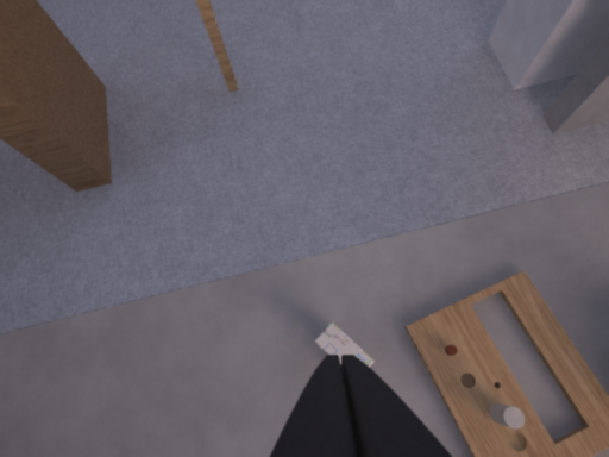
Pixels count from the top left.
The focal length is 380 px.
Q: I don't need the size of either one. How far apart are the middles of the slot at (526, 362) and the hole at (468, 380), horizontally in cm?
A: 7.3 centimetres
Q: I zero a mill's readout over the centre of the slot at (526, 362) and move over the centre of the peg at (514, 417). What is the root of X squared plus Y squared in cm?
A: 6.8 centimetres
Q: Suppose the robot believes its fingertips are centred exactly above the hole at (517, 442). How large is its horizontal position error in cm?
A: 21.5 centimetres
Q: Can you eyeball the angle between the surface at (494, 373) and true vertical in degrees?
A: 90 degrees
